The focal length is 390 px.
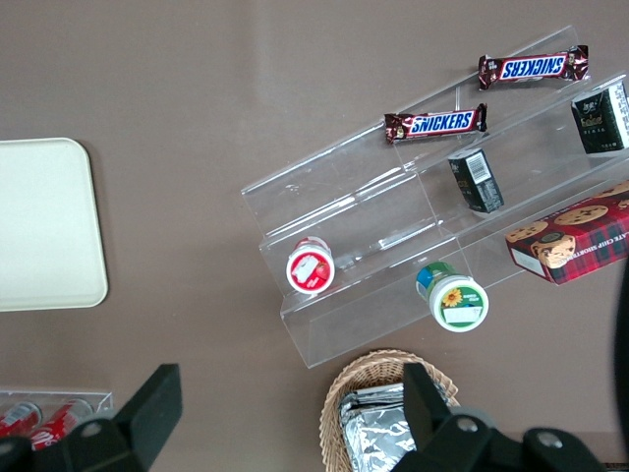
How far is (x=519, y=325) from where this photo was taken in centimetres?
60.6

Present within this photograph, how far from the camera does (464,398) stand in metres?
0.631

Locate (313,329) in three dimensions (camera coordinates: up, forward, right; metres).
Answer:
(-0.136, 0.545, -0.011)

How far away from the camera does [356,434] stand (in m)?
0.530

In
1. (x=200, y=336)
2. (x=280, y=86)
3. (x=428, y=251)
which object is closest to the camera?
(x=428, y=251)

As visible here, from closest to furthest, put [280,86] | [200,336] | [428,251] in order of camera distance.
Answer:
[428,251] → [280,86] → [200,336]

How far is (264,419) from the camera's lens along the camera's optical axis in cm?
63.6

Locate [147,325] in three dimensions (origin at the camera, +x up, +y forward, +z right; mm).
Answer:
(-145, 613, -270)

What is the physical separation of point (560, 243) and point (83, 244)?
62.1cm

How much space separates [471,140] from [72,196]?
578 mm

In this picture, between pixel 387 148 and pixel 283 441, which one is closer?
pixel 387 148

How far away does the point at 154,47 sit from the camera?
0.544 meters

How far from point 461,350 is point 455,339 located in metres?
0.021

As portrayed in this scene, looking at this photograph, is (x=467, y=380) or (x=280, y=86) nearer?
(x=280, y=86)

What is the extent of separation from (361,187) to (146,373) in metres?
0.450

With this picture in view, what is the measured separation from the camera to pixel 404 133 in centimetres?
51.5

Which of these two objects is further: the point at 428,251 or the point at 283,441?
the point at 283,441

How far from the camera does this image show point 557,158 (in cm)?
56.1

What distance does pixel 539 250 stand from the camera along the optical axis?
373 millimetres

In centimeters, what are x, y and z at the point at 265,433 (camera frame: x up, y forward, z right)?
(-32.7, 63.9, -8.9)

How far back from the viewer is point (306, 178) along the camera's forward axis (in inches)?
22.36

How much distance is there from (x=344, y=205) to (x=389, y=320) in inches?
6.93

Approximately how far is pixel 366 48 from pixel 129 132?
356 millimetres
